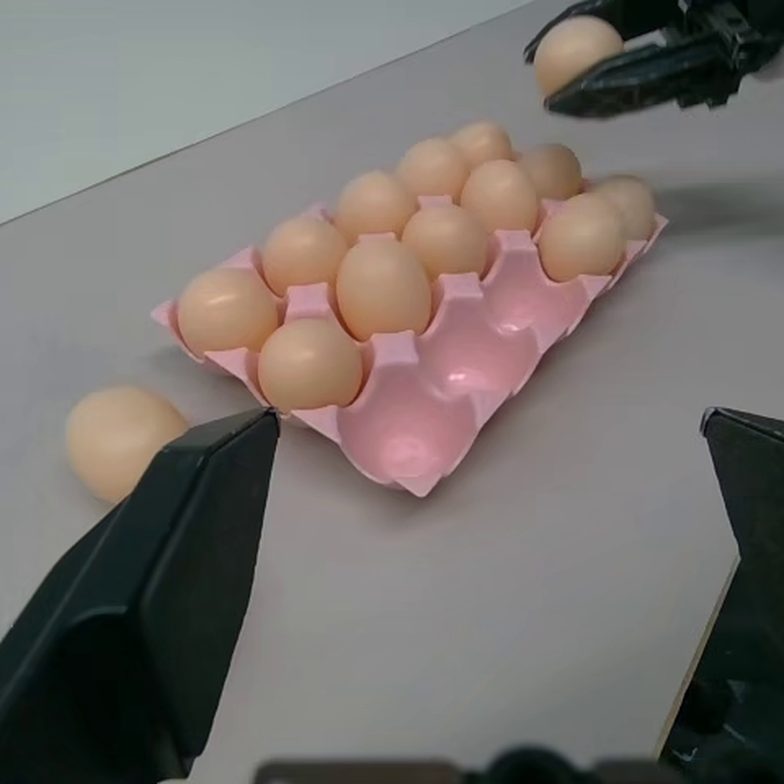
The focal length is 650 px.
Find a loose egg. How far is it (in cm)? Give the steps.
Location: (121, 443)
Edges: (77, 476), (153, 393)
Apparent size = √((153 − 77)² + (476 − 393)²) = 113 px
True size ≈ 3.5 cm
Distance = focal length × true size ÷ apparent size = 650 × 3.5 ÷ 113 = 20.1 cm
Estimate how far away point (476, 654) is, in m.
0.199
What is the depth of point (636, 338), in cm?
31.2
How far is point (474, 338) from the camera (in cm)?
26.7
